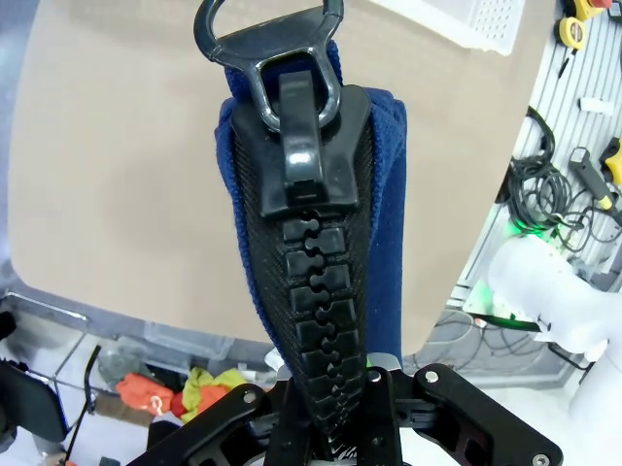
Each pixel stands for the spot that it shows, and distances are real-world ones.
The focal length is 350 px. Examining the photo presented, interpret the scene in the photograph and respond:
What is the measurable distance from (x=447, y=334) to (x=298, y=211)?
5.975 feet

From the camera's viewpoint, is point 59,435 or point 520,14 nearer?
point 520,14

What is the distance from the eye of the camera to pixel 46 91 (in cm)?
27.5

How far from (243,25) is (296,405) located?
33.1cm

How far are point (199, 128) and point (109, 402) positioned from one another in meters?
1.642

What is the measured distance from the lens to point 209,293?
405 mm

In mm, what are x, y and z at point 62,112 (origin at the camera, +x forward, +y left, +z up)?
(289, 264, 135)

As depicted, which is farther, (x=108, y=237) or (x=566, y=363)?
(x=566, y=363)

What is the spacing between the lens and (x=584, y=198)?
0.599 metres

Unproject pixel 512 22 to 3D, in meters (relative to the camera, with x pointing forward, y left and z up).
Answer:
(0.260, -0.196, 0.213)

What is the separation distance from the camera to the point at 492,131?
1.251 feet

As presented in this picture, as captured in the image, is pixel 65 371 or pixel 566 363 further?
pixel 566 363

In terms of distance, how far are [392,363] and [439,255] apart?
349 millimetres

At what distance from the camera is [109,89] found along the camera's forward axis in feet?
0.961

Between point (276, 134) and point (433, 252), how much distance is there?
1.301 ft

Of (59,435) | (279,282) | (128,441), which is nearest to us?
(279,282)

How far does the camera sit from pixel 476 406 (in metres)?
0.085

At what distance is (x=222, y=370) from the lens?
154.2 cm

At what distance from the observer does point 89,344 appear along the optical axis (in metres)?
1.397

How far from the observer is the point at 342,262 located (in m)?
0.073

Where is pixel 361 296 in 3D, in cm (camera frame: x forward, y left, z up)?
(7.9, -1.1, -1.3)

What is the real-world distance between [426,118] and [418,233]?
138mm

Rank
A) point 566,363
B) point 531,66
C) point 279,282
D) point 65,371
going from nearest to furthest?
point 279,282
point 531,66
point 65,371
point 566,363
